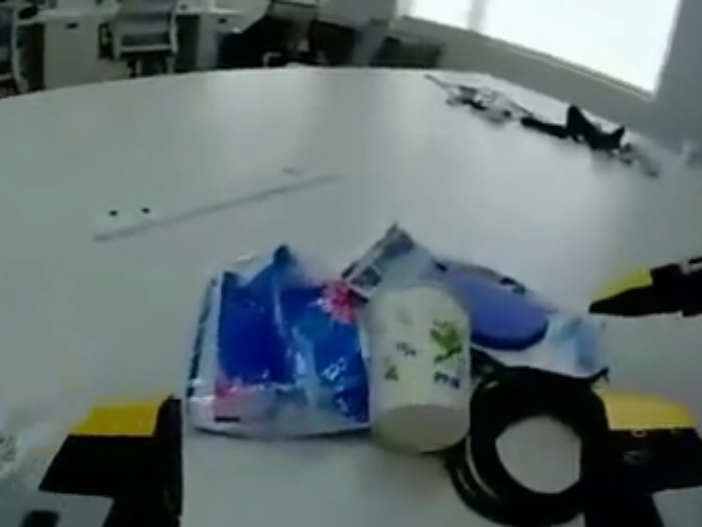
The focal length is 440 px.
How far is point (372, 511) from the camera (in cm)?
18.9
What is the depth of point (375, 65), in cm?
211.8
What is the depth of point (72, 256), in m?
0.310
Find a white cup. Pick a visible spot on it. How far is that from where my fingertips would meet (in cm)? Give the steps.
Where the fingertips would meet: pixel (359, 384), depth ≈ 12.4 cm
White cup: pixel (418, 329), depth ≈ 23.4 cm
Forward = object depth - fingertip depth = 23.4 - 12.4 = 11.0 cm
Right of the fingertips ≈ 3.0 cm
Down from the fingertips ≈ 1.2 cm
Total distance = √(forward² + right² + down²) = √(11.0² + 3.0² + 1.2²) = 11.5 cm
